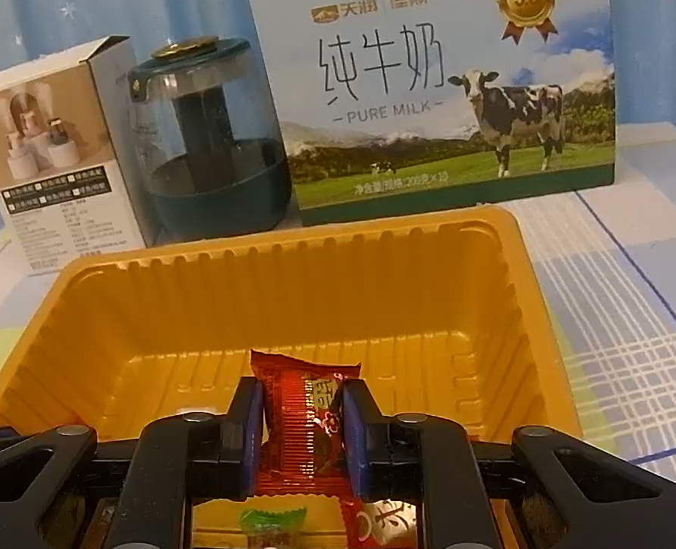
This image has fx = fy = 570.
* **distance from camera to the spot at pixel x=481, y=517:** 6.7 cm
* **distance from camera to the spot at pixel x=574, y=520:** 6.3 cm
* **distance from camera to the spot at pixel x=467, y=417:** 27.8 cm
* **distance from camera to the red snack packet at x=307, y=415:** 13.7 cm
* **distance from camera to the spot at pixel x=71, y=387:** 30.3 cm
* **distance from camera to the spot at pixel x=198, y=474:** 8.8 cm
